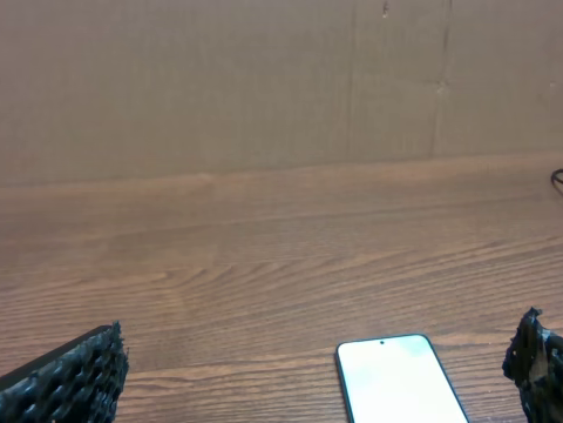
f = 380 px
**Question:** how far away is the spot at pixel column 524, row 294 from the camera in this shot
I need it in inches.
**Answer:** That's 13.4 in.

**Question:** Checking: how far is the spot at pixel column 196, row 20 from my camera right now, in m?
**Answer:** Close to 0.518 m.

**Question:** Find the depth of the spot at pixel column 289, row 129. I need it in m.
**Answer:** I'd estimate 0.595 m.

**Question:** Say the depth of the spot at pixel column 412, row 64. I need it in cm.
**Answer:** 56.3 cm, roughly.

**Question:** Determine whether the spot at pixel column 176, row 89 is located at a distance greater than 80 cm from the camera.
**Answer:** No

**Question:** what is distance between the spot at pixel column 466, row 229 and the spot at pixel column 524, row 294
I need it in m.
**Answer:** 0.112 m

